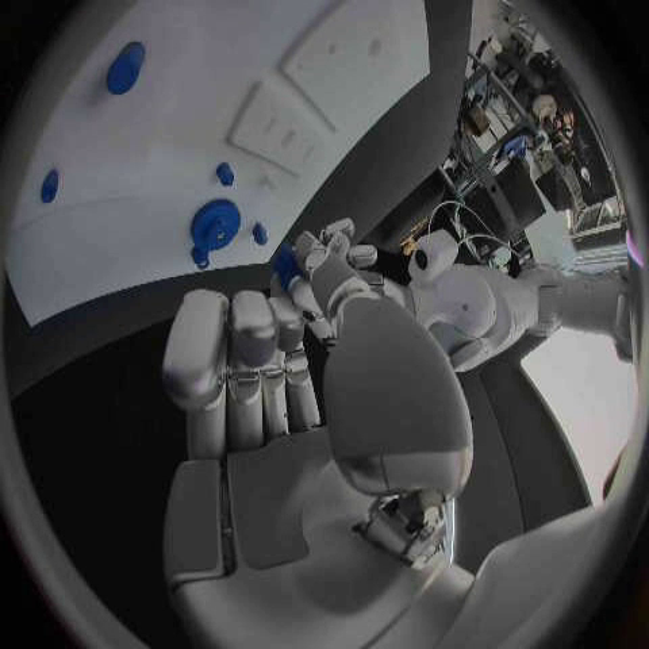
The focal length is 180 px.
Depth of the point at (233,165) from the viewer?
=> About 139 mm.
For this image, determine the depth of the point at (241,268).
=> It's 310 mm away.
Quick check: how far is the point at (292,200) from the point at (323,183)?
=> It comes to 56 mm.
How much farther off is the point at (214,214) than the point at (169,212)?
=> Something like 31 mm.
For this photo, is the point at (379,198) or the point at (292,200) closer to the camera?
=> I'd say the point at (292,200).
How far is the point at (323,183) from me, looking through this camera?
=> The camera is 252 mm from the point at (323,183).
